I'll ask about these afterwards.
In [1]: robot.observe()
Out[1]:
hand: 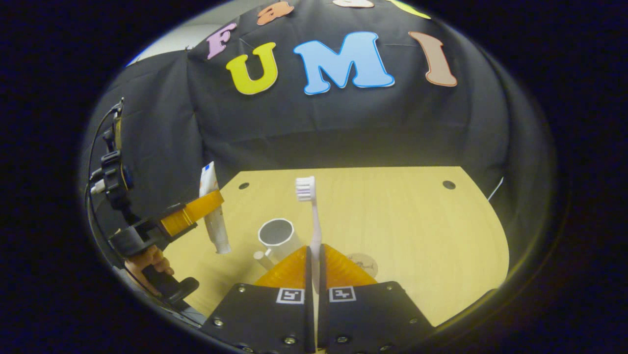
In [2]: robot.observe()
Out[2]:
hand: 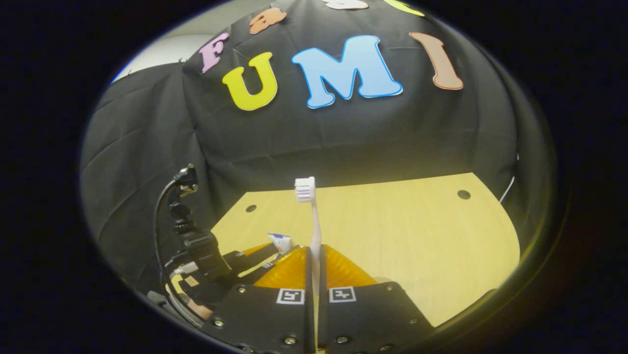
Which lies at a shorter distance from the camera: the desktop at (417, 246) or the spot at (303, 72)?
When the desktop at (417, 246) and the spot at (303, 72) are compared by distance to the camera, the closer is the desktop at (417, 246).
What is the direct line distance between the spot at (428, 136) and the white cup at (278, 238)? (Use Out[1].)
Taking depth into account, the spot at (428, 136) and the white cup at (278, 238) are 63.4 cm apart.
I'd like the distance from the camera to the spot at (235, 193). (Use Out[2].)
The scene depth at the spot at (235, 193) is 98.2 cm.
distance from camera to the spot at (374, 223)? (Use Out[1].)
The z-distance from the camera to the spot at (374, 223) is 36.9 cm.
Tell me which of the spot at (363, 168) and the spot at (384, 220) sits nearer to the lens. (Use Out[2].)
Between the spot at (363, 168) and the spot at (384, 220), the lens is nearest to the spot at (384, 220).
